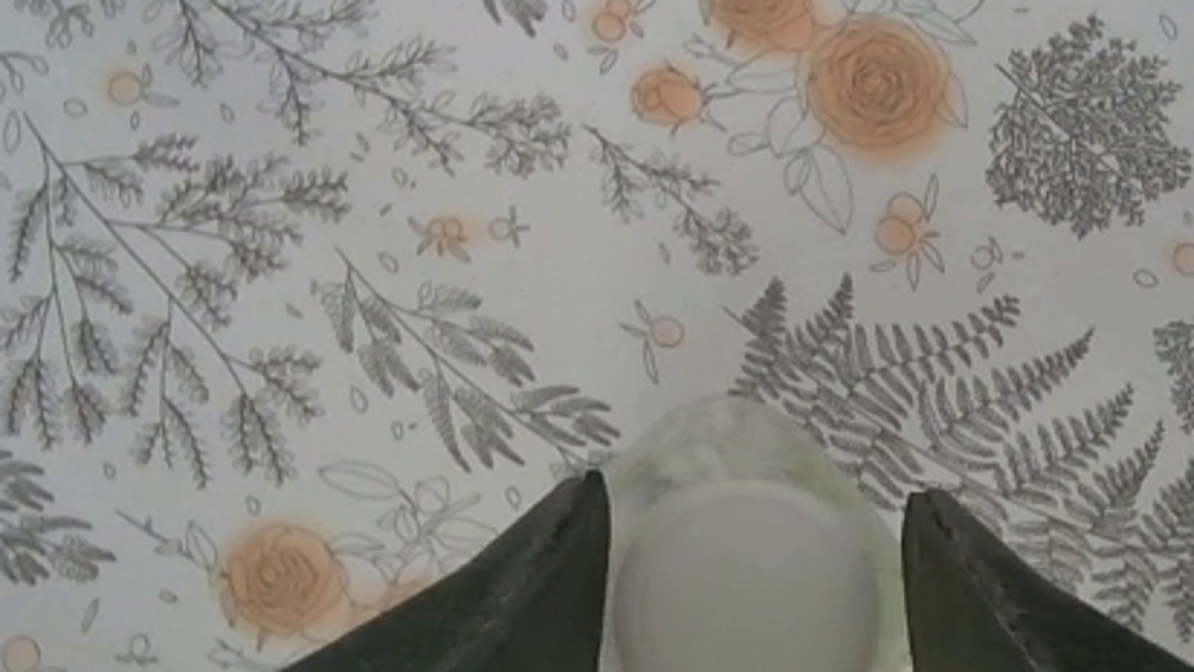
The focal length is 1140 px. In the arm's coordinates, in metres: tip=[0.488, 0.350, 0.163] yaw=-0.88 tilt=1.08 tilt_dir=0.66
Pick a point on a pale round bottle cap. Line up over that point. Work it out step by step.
Pale round bottle cap: at (743, 612)
Going straight down, the gripper lands at: (753, 509)
Gap right in the image ~ -0.001 m
Gap up in the image ~ -0.014 m
Image right, in the arm's axes = (cos(yaw), sin(yaw)) = (cos(-0.88), sin(-0.88)) = (0.637, -0.771)
Image up, in the arm's axes = (-sin(yaw), cos(yaw)) = (0.771, 0.637)
Move = gap right * image right + gap up * image up = -0.001 * (0.637, -0.771) + (-0.014) * (0.771, 0.637) = (-0.011, -0.008) m
Goal = tip + move = (0.488, 0.350) + (-0.011, -0.008) = (0.477, 0.342) m
Distance to move = sqrt((-0.011)**2 + (-0.008)**2) = 0.014 m
Lined up already (within 0.02 m)? 0.014 < 0.02, so yes
